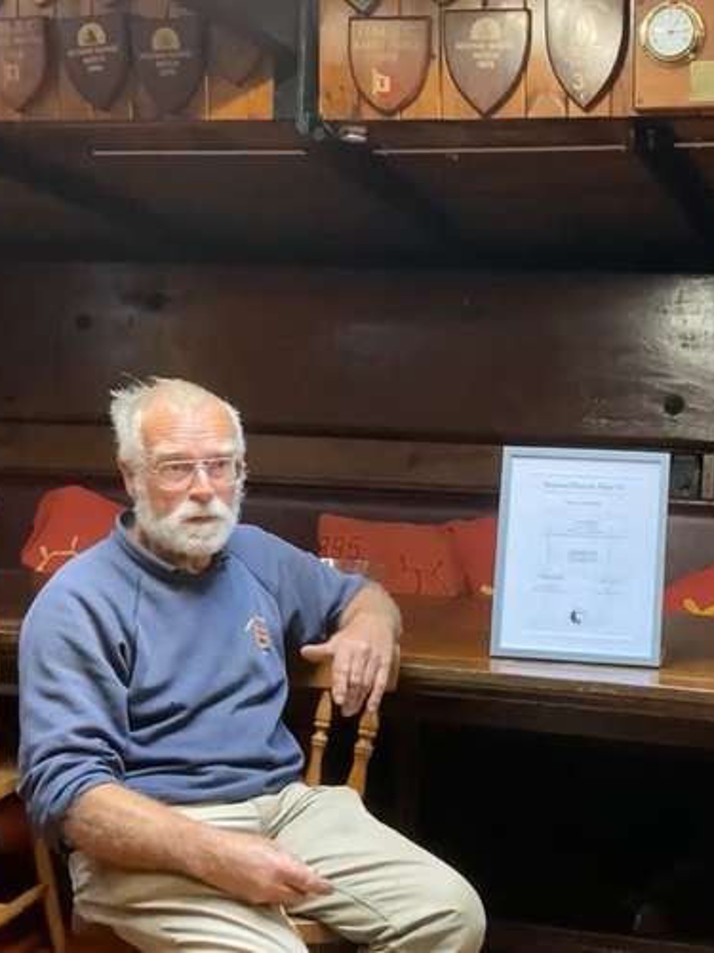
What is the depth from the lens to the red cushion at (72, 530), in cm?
402.7
